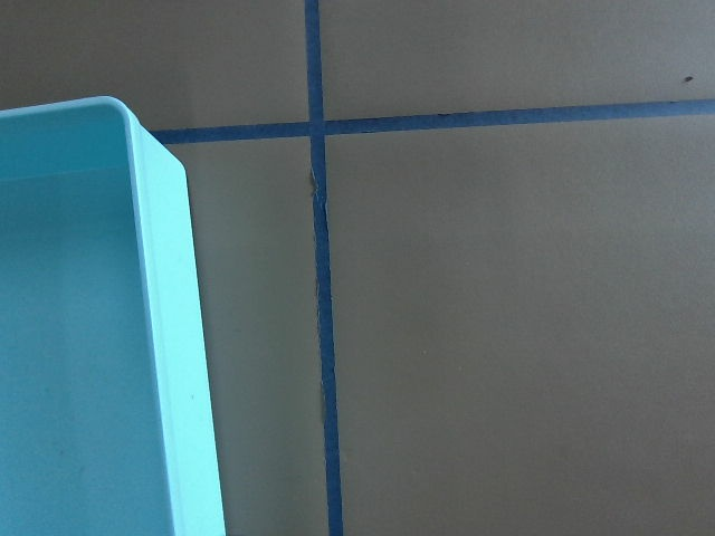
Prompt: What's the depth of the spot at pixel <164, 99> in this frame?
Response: The spot at pixel <164, 99> sits about 14.4 in away.

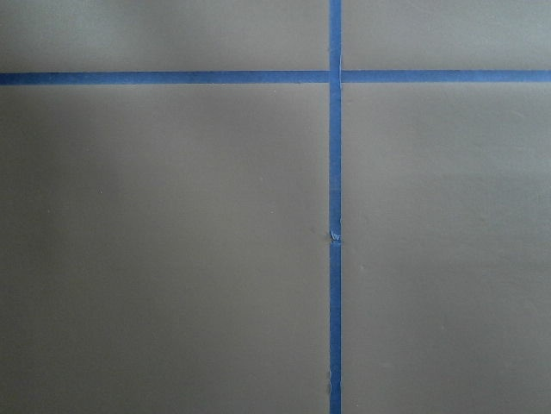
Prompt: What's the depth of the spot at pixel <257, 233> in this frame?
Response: The spot at pixel <257, 233> sits about 13.4 in away.

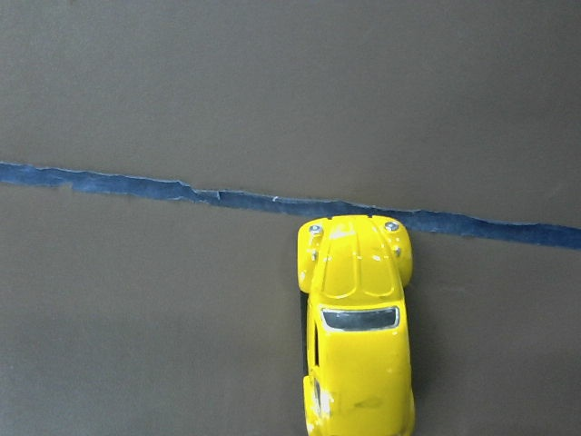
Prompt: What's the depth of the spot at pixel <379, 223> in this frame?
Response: The spot at pixel <379, 223> sits about 7.0 in away.

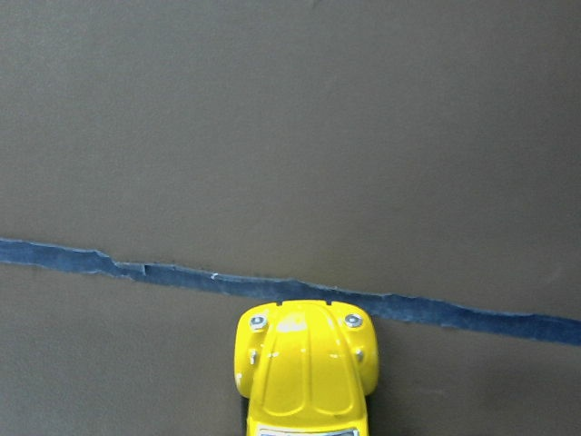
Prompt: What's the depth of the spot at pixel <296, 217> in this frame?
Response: The spot at pixel <296, 217> sits about 6.2 in away.

